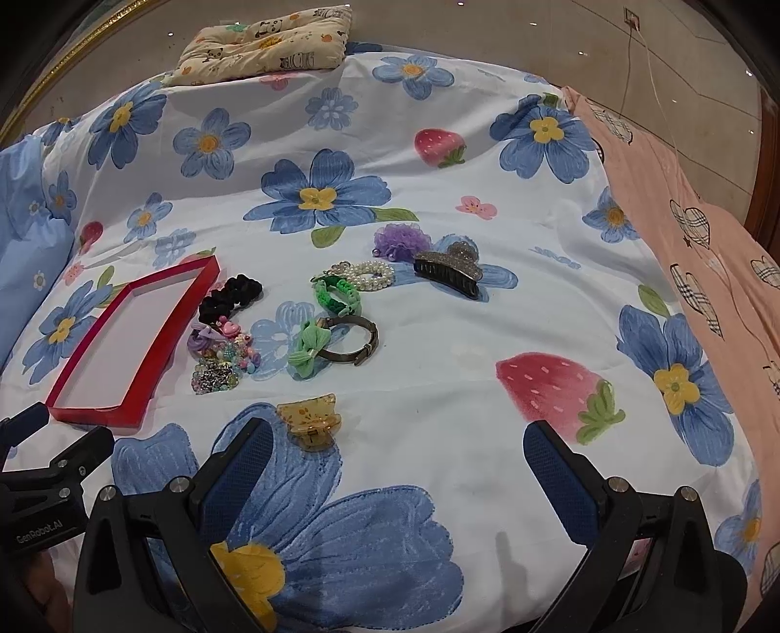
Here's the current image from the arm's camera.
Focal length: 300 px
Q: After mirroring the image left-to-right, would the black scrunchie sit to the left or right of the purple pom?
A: Right.
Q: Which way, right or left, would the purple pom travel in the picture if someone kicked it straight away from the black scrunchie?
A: Right.
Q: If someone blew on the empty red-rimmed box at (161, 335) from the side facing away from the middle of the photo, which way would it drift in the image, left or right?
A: Right.
